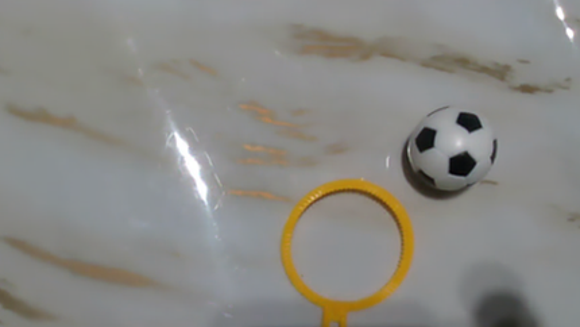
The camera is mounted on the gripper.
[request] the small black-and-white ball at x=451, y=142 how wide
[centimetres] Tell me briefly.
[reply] Maybe 3.4 cm.
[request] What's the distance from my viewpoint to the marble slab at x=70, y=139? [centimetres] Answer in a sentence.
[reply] It's 27.5 cm away.
